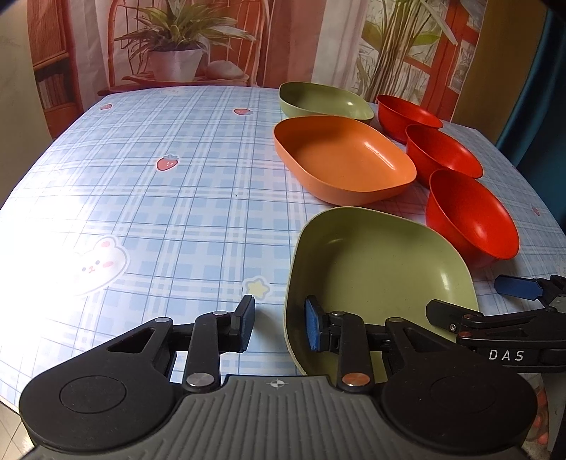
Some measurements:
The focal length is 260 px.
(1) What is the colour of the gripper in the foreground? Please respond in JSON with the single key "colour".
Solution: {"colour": "black"}
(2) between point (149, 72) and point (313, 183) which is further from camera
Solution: point (149, 72)
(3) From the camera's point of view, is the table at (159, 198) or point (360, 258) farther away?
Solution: the table at (159, 198)
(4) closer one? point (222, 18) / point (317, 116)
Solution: point (317, 116)
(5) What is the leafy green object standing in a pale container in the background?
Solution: It is a potted plant.
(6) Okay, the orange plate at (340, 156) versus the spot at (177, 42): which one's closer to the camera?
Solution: the orange plate
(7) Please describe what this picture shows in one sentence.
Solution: The picture shows a black gripper over a table with a checked covering, on which several green, orange and red bowls are arranged.
